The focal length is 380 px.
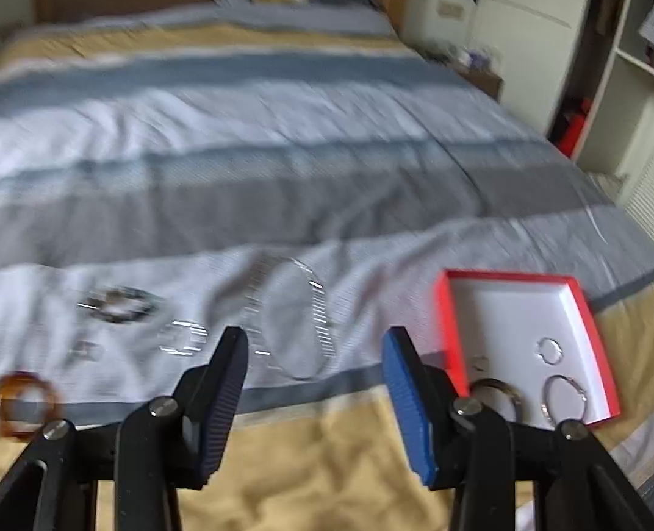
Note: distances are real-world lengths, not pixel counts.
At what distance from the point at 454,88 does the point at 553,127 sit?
867 mm

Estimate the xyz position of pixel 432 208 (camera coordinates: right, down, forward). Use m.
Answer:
(0.160, -0.085, 0.548)

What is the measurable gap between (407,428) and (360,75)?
1060 mm

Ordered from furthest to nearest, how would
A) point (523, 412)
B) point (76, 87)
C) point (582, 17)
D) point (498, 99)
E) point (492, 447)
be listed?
point (498, 99) > point (582, 17) > point (76, 87) > point (523, 412) > point (492, 447)

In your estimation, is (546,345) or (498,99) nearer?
(546,345)

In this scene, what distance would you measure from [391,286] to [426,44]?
192.3 centimetres

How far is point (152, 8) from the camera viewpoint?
1.256m

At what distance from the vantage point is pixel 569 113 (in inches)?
56.09

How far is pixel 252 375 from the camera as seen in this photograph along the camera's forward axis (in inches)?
13.38

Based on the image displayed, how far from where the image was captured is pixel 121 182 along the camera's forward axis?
20.22 inches

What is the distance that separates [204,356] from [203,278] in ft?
0.325

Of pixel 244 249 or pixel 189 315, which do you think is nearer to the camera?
pixel 189 315

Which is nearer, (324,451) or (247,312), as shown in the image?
(324,451)

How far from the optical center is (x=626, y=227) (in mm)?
596

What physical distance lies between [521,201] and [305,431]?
532 millimetres

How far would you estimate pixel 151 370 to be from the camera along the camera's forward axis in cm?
32.4

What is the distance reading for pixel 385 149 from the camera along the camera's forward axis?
2.176 feet

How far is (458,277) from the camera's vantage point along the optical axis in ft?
1.393

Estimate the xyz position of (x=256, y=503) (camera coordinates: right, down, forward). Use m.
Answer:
(-0.054, 0.193, 0.254)

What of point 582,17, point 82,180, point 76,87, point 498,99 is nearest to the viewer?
point 82,180

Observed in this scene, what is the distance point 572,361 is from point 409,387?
1.404 feet

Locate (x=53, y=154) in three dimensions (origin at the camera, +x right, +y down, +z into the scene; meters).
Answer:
(-0.522, -0.202, 0.554)

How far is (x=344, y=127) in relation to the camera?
2.334 feet
